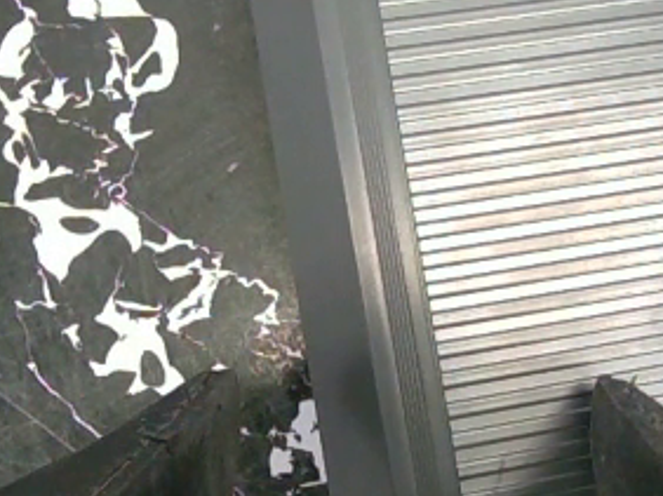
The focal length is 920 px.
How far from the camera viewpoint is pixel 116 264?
0.822ft

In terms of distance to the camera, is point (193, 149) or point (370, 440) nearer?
point (370, 440)

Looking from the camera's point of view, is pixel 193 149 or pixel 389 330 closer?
pixel 389 330

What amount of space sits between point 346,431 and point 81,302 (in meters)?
0.122

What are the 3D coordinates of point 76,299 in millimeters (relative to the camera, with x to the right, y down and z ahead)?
(-67, 14, 250)

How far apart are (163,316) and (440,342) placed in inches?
4.68

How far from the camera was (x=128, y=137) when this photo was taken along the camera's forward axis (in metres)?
0.254

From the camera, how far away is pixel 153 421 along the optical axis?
120mm

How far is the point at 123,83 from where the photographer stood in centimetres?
25.6

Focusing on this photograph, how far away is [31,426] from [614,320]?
0.534ft

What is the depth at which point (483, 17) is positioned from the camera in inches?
6.04

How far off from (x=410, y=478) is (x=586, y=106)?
67mm

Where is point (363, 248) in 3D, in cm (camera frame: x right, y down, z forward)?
(0.5, 0.0, 14.9)

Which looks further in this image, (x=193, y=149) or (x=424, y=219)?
(x=193, y=149)

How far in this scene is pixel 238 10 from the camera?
10.13 inches

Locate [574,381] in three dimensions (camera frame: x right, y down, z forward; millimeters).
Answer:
(40, 22, 146)

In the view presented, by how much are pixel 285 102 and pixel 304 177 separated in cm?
1.3

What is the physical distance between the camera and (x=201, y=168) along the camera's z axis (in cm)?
25.3

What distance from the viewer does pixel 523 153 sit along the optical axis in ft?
0.494

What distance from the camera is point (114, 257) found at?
0.251 meters

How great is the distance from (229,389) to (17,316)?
12.1 centimetres
